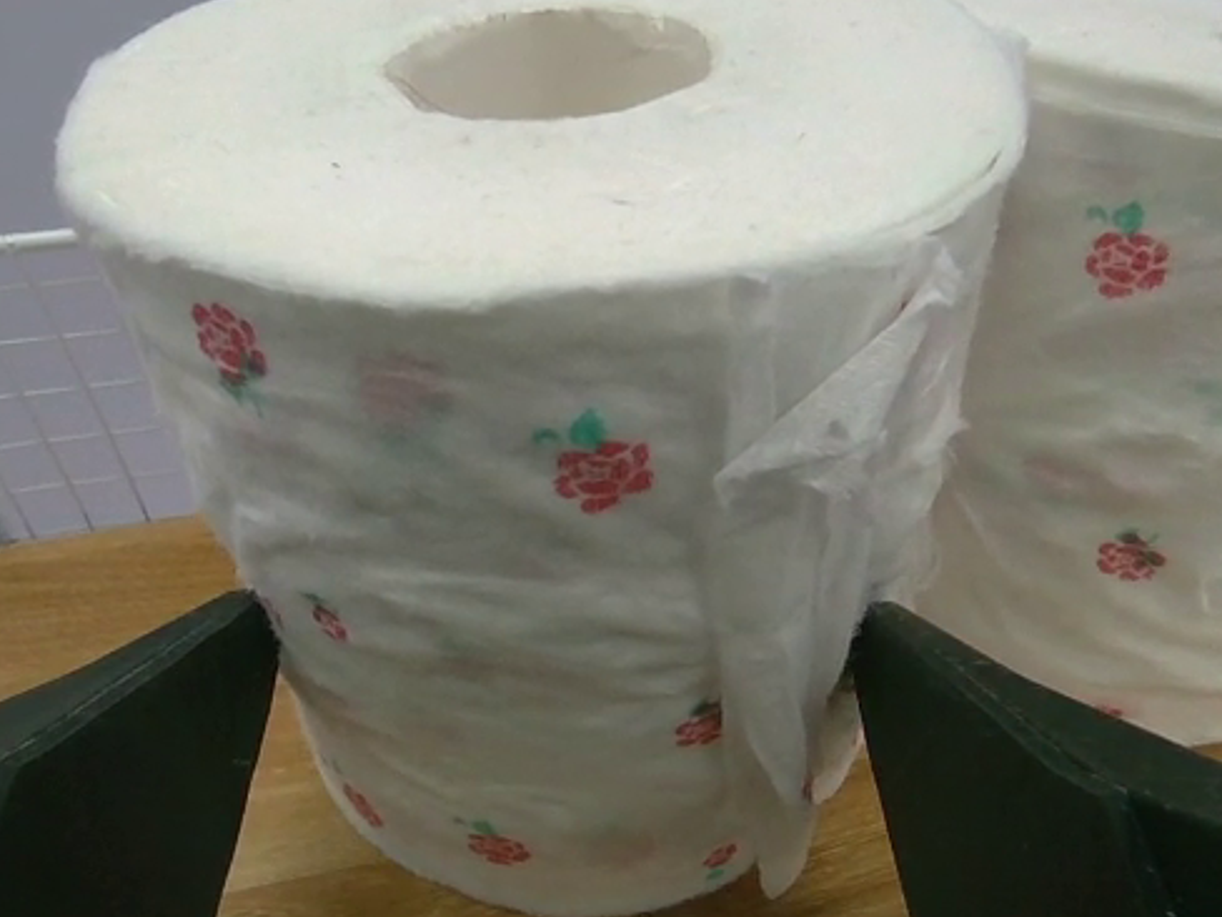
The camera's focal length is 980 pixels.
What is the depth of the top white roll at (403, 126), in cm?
9.6
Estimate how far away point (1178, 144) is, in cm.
10.9
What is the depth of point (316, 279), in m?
0.075
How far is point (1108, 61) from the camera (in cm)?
11.1
